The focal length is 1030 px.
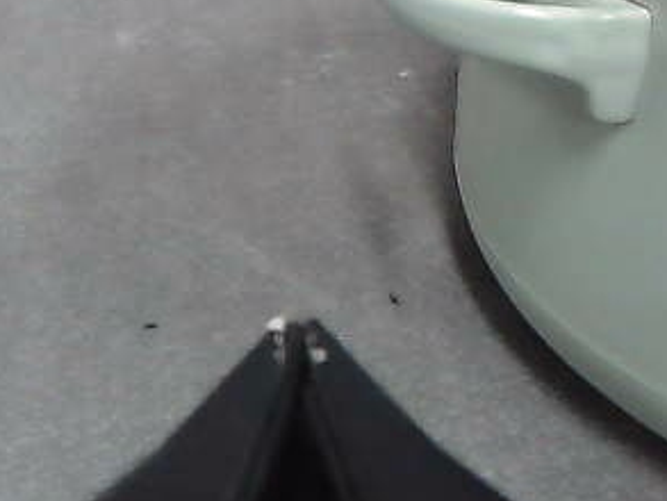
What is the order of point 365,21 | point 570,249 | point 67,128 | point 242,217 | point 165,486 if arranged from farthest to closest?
point 365,21 → point 67,128 → point 242,217 → point 570,249 → point 165,486

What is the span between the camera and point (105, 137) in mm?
391

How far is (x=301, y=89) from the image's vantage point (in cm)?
41.0

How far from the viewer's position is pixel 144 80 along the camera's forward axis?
423mm

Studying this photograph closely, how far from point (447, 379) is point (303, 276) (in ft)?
0.197

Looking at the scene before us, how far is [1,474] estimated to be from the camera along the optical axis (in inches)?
10.67

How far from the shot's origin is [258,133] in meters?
0.388

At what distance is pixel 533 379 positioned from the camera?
28.8 cm

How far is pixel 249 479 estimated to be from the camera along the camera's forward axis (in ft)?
0.299

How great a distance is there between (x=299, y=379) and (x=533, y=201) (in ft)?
0.481

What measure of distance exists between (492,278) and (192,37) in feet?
0.656

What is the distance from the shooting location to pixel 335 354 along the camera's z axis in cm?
12.0

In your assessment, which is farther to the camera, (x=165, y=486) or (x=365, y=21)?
(x=365, y=21)

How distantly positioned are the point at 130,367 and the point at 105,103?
149 millimetres

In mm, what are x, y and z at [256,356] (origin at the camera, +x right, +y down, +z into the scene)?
(-9, 12, 120)

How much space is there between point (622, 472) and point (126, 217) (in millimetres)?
179

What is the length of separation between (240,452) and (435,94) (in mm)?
320

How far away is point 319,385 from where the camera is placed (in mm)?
110

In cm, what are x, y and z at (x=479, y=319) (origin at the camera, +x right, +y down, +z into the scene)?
(4.2, 2.0, 30.6)

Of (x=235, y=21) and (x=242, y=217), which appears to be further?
(x=235, y=21)

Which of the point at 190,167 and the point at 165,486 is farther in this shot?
the point at 190,167

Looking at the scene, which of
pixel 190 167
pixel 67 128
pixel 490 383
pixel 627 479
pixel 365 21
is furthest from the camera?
pixel 365 21

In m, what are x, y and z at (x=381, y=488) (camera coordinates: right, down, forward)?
(0.004, 0.020, 0.090)
